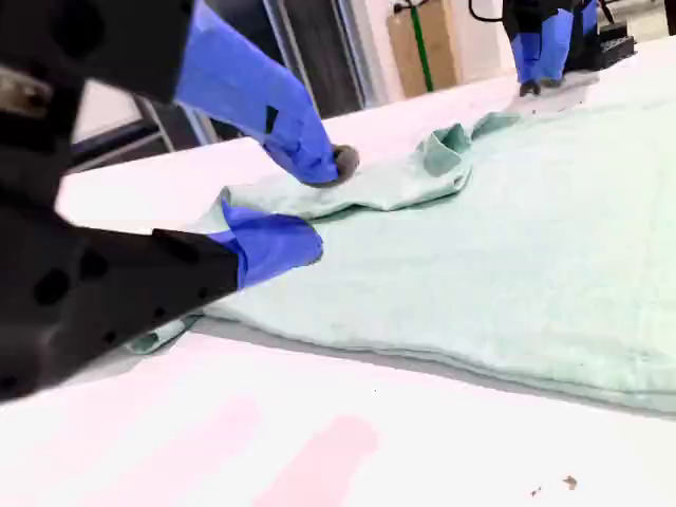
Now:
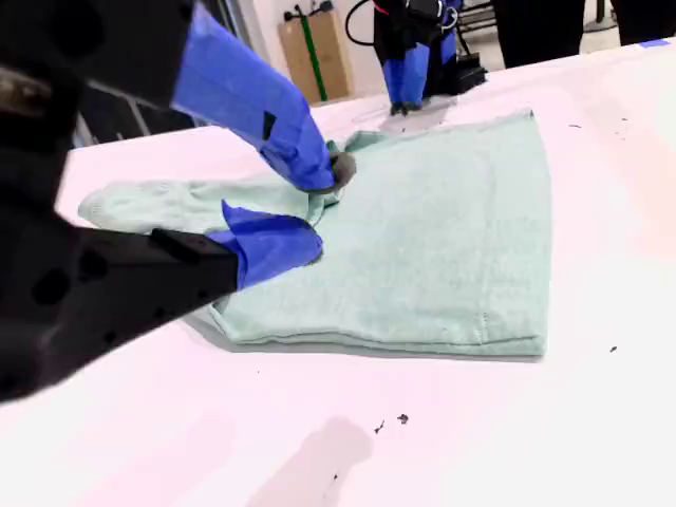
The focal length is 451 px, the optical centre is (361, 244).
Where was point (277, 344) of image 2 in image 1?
[370, 360]
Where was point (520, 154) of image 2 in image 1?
out of view
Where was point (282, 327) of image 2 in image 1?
[377, 341]
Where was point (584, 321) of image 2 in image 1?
out of view
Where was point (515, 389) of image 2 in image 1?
out of view
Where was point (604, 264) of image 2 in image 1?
out of view
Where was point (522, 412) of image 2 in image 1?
out of view
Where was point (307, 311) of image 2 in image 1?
[407, 323]
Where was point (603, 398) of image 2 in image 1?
out of view
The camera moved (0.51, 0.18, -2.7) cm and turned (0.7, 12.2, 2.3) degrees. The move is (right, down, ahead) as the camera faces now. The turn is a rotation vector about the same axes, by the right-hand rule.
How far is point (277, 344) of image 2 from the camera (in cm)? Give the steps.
Match in image 1: (370, 360)
Lens distortion: too large to triangulate
Depth by eye ~ 16.8 cm
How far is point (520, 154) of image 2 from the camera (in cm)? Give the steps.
Match in image 1: out of view, so can't triangulate
Depth by eye ~ 28.8 cm
